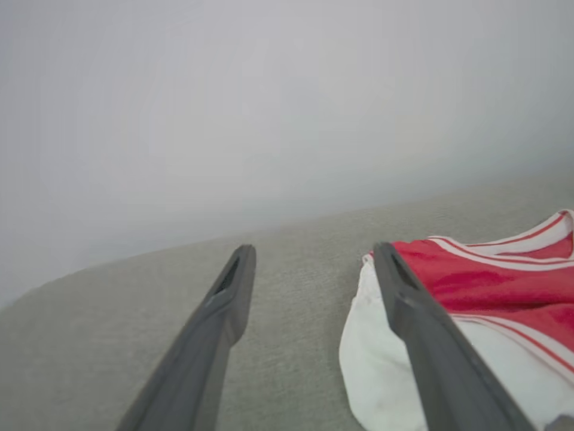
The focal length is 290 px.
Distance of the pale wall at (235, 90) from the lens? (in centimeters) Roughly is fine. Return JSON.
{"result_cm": 33}
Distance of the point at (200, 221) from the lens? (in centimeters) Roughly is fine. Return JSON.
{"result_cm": 44}
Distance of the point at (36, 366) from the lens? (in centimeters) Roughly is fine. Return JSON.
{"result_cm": 25}
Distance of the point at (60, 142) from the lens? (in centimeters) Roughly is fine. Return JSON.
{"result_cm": 35}
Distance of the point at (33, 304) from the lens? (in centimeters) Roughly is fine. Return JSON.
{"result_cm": 30}
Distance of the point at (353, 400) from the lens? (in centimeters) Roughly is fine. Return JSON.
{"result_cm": 18}
